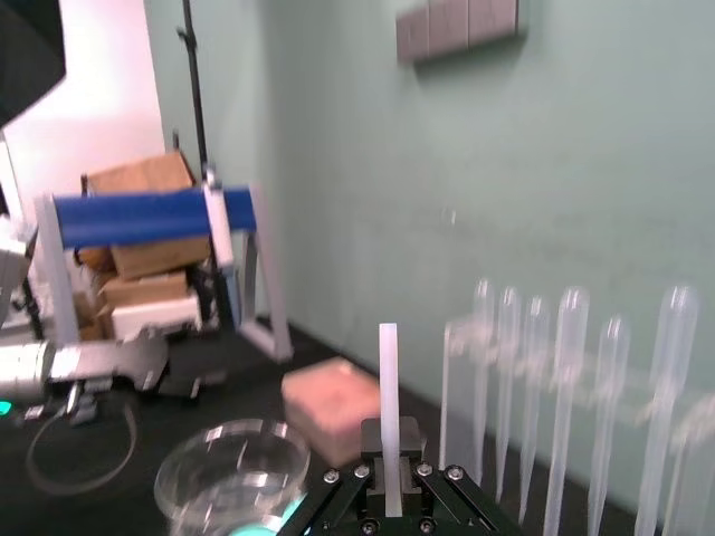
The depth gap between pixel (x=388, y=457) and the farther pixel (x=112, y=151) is 2191 mm.
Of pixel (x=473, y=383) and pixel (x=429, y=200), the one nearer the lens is pixel (x=473, y=383).
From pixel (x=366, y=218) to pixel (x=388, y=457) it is 934 mm.
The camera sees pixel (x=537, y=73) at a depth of 657 mm.
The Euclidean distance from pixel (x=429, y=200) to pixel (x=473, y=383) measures 609 mm.
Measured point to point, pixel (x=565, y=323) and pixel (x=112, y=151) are 2650 mm apart.
